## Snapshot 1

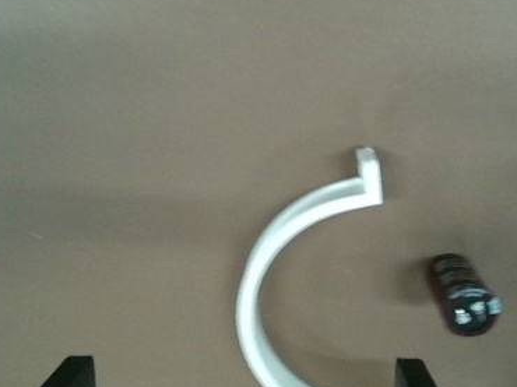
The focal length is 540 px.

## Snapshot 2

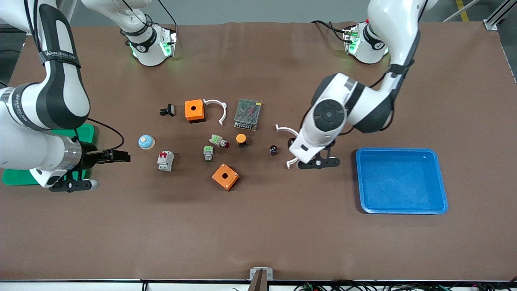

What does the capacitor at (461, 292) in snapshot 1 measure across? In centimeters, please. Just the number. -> 2.7
